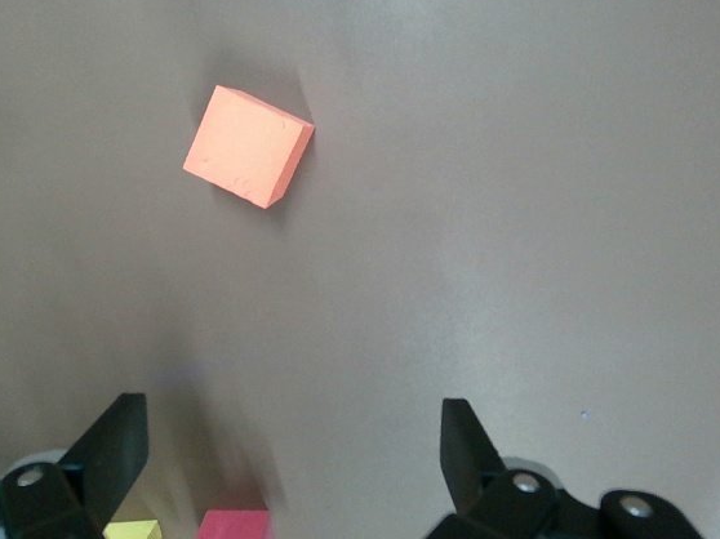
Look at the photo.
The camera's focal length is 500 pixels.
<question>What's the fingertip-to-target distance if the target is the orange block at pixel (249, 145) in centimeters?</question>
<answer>About 20.2 cm from the orange block at pixel (249, 145).</answer>
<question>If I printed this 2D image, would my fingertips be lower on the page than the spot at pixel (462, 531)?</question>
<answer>No.</answer>
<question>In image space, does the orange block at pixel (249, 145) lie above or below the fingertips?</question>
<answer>The orange block at pixel (249, 145) appears above the fingertips in the frame.</answer>
